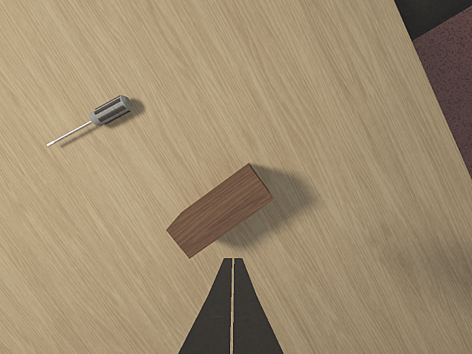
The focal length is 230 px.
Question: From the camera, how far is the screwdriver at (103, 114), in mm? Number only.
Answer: 253

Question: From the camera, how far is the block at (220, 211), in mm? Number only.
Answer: 224

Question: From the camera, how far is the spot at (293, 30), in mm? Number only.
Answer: 252

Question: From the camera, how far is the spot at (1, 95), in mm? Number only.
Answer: 270

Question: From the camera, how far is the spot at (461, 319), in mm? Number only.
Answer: 300

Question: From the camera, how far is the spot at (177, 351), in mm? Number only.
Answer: 318

